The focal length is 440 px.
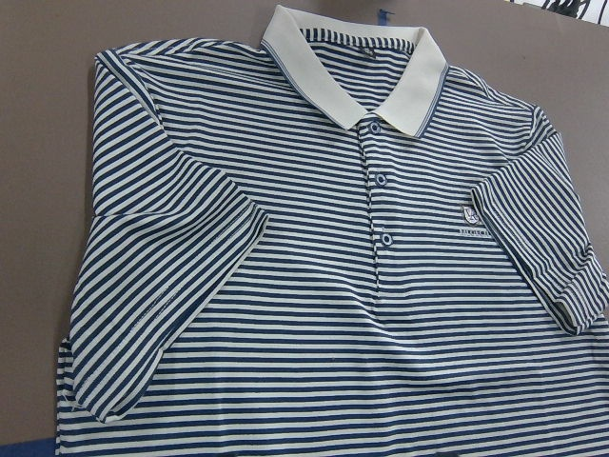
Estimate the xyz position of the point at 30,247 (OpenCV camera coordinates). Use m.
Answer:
(-0.167, 0.010, 0.270)

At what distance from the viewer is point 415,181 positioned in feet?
1.267

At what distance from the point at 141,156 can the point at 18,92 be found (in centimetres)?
8.9

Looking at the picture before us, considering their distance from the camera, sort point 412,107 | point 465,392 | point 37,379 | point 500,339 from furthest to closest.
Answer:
point 412,107, point 500,339, point 465,392, point 37,379

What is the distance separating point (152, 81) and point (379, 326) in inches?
9.67

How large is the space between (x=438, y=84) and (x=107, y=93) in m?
0.289

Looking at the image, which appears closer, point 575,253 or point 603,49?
point 575,253

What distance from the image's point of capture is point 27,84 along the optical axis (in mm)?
295

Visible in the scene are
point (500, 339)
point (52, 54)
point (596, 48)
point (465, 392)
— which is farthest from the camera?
point (596, 48)

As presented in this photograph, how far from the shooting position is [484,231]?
15.75 inches

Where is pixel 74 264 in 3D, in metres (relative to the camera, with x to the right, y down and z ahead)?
(-0.144, 0.021, 0.277)

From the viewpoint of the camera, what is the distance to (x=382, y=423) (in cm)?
31.0

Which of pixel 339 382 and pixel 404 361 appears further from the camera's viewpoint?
pixel 404 361

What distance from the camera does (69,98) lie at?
30.4 cm

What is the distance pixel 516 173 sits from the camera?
1.391 ft

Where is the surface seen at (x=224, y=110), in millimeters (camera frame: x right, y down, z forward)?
(-63, -93, 343)

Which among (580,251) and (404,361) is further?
(580,251)

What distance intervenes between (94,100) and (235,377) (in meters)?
0.211

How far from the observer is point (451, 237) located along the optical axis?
0.384m

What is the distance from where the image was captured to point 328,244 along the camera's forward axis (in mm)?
339

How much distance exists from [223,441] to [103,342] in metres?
0.094

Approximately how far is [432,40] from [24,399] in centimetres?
43.8

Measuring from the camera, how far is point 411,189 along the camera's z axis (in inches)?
14.99
